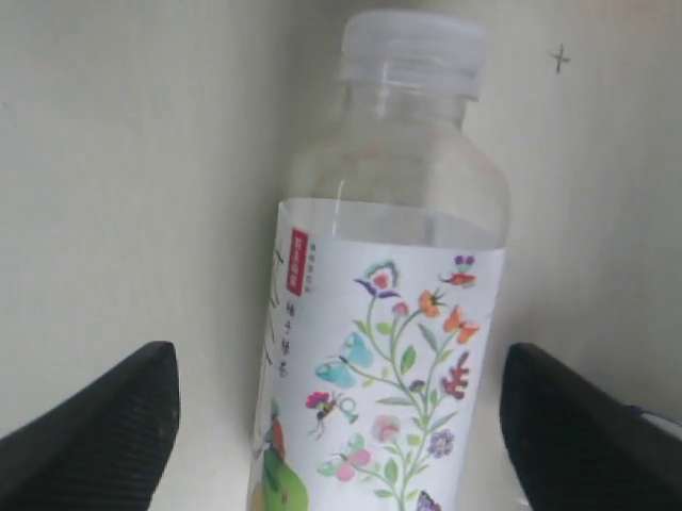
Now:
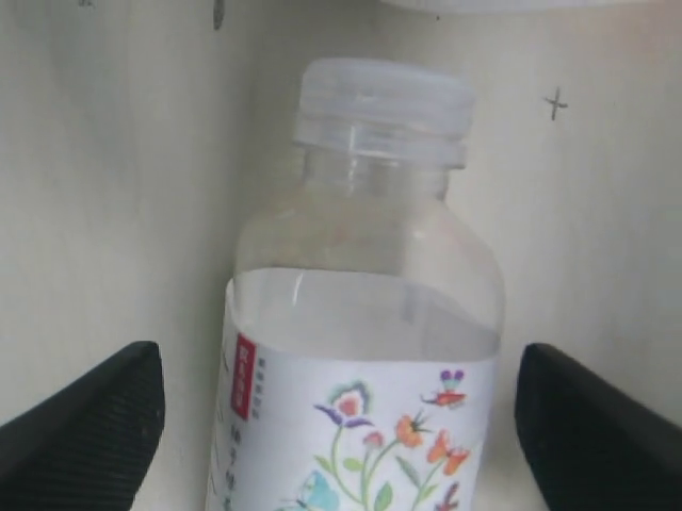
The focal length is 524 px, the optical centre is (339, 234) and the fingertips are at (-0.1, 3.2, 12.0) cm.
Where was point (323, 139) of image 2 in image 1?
[361, 75]
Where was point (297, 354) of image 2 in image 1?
[341, 238]
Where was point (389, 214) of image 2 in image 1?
[414, 136]
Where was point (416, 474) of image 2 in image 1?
[434, 340]
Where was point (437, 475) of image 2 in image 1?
[451, 343]
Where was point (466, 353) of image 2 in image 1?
[476, 245]
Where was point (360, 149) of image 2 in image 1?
[391, 80]
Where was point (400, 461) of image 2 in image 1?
[421, 328]
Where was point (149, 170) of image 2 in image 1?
[211, 107]
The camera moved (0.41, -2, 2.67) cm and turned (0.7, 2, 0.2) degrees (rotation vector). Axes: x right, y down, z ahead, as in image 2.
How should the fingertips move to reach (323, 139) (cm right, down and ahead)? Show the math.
Match in image 1: (361, 75)
Lens distortion: small
With the camera's turn undone = (361, 75) rotated by (-0.7, -2, -0.2) degrees = (342, 82)
Shift in y = 82 - 139 = -57 px
Pixels from centre = 82 - 234 = -152 px
Depth = (focal length · move down - pixels from centre · move ahead) / shift = (524 · (-2) - (-152) · 2.67) / (-57) = (-1048 - (-405.84)) / (-57) = -642.16 / (-57) = 11.3 cm
Right of the camera = (x - centre x) · depth / focal length = (323 - 339) · 11.3 / 524 = -0.3 cm
Down from the camera = (y - centre y) · depth / focal length = (139 - 234) · 11.3 / 524 = -2.0 cm
From the fingertips = (right, down, depth) - fingertips = (-0.3, -2.0, 11.3) - (-0.1, 3.2, 12.0) = (-0.2, -5.2, -0.7) cm
Between the fingers? no
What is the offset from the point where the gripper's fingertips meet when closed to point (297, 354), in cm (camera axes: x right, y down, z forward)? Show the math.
Match in image 1: (341, 238)
Lens distortion: small
With the camera's turn undone = (341, 238) rotated by (-0.7, -2, -0.2) degrees = (323, 244)
Shift in y = 244 - 354 = -110 px
Pixels from centre = 244 - 234 = 10 px
Depth = (focal length · move down - pixels from centre · move ahead) / shift = (524 · (-2) - 10 · 2.67) / (-110) = (-1048 - 26.7) / (-110) = -1074.7 / (-110) = 9.8 cm
Right of the camera = (x - centre x) · depth / focal length = (297 - 339) · 9.8 / 524 = -0.8 cm
Down from the camera = (y - centre y) · depth / focal length = (354 - 234) · 9.8 / 524 = 2.2 cm
From the fingertips = (right, down, depth) - fingertips = (-0.8, 2.2, 9.8) - (-0.1, 3.2, 12.0) = (-0.7, -1.0, -2.2) cm
Between the fingers? maybe
